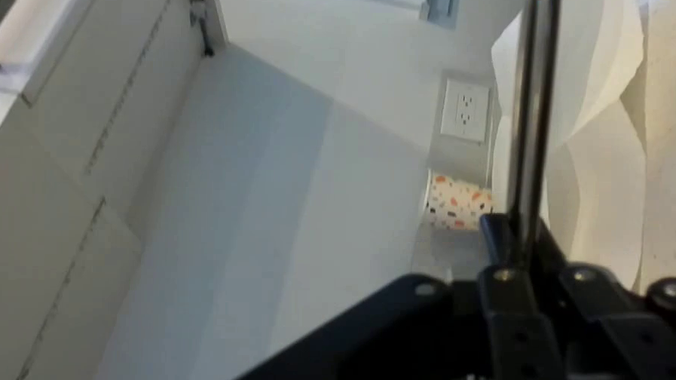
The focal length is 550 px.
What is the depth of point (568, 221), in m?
0.494
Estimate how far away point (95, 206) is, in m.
0.628
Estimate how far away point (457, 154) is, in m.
0.954
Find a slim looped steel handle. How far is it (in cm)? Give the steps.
Position in the image: (542, 9)
Edges: (514, 96), (552, 99)
Span in the image = sqrt((552 - 514)**2 + (99 - 96)**2) = 38 px
True span ~ 1.0 cm
Depth = focal length * true span / span in the image = 550 * 1.0 / 38 = 14.5 cm
